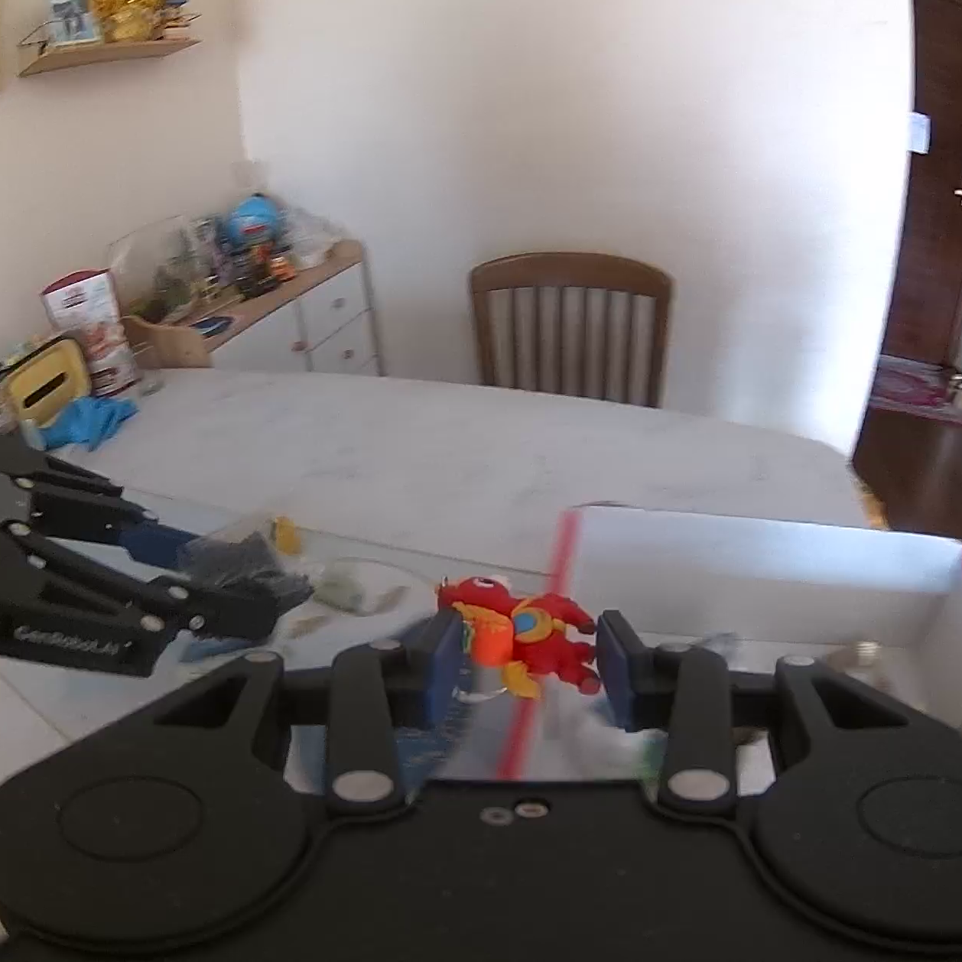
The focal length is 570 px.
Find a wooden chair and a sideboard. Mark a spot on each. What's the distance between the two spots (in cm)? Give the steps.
Wooden chair: pixel (573, 326), depth ≈ 128.5 cm
Sideboard: pixel (317, 304), depth ≈ 119.3 cm
Difference across the image ≈ 59.0 cm
Depth difference = 128.5 − 119.3 = 9.2 cm
Total distance = √(difference across the image² + depth difference²) = √(59.0² + 9.2²) = 59.7 cm
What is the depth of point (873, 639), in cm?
36.6
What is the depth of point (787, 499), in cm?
52.8
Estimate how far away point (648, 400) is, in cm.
130.0
